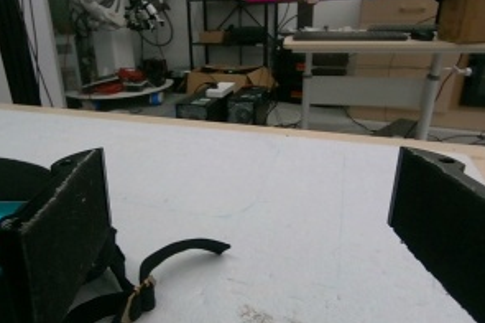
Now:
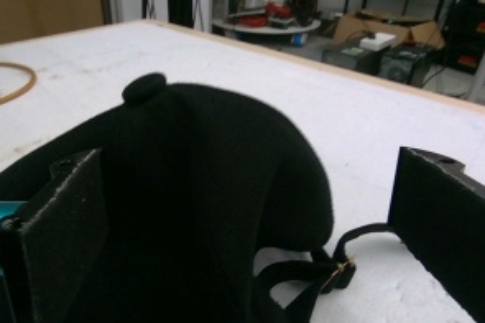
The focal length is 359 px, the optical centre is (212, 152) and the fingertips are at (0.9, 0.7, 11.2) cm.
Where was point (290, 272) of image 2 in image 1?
[98, 310]
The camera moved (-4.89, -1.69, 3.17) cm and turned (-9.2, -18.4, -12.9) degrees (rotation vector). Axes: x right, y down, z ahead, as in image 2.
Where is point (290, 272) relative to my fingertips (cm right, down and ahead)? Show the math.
Match in image 1: (98, 310)
Lens distortion: small
With the camera's turn undone = (98, 310) rotated by (9.2, 18.4, 12.9) degrees = (196, 225)
Parallax in x = 196 − 290 = -94 px
Pixels from centre = 196 − 212 = -16 px
Depth = (focal length × move right − pixels from centre × move ahead) ÷ parallax = (359 × (-4.89) − (-16) × 3.17) ÷ (-94) = (-1755.51 − (-50.72)) ÷ (-94) = -1704.79 ÷ (-94) = 18.1 cm
Right of the camera = (x − centre x) × depth ÷ focal length = (290 − 212) × 18.1 ÷ 359 = 3.9 cm
Down from the camera = (y − centre y) × depth ÷ focal length = (272 − 152) × 18.1 ÷ 359 = 6.1 cm
Offset = (right, down, depth) − fingertips = (3.9, 6.1, 18.1) − (0.9, 0.7, 11.2) = (3.0, 5.4, 6.9) cm
Between the fingers? no
